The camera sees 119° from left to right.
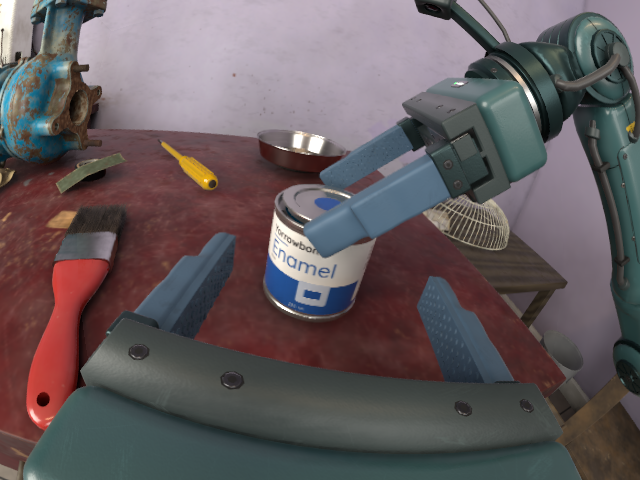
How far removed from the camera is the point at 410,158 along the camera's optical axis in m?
1.16

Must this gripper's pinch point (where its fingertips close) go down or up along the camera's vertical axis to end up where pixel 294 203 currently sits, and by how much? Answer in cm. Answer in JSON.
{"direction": "up", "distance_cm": 4.0}

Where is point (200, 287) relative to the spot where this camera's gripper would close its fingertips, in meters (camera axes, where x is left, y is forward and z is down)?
(0.048, -0.050, 0.000)

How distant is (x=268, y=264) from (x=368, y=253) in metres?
0.07

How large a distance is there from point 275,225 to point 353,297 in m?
0.08

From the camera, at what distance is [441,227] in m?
0.92

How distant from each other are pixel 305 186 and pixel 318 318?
0.10 m

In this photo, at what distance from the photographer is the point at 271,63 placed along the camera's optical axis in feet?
2.85

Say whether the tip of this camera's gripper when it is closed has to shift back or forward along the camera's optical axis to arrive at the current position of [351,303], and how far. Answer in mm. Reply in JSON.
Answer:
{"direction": "forward", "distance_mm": 75}

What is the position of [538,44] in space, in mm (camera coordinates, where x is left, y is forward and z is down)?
(-126, 121, -113)

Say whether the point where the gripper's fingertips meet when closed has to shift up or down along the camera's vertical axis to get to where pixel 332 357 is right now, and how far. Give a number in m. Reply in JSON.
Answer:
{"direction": "down", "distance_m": 0.058}

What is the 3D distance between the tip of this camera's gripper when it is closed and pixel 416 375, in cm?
10.0

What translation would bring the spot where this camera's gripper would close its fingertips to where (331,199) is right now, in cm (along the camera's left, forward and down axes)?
(-0.2, 6.3, -4.5)

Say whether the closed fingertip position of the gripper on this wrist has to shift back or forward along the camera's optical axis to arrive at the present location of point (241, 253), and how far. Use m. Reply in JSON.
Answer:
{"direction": "forward", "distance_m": 0.111}

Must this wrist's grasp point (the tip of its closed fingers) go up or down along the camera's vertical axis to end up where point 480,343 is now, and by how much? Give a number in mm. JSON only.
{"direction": "down", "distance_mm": 22}

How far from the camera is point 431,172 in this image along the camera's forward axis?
131mm

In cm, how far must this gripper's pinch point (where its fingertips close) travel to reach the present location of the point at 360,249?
4.4

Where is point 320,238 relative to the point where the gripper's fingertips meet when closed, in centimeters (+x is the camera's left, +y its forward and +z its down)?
(0.6, 0.5, -1.7)

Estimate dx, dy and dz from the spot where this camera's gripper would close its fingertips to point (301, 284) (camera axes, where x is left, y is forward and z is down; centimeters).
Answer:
(1.8, 4.5, 1.2)

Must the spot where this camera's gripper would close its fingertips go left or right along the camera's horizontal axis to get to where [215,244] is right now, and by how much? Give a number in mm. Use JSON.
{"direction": "left", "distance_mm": 52}
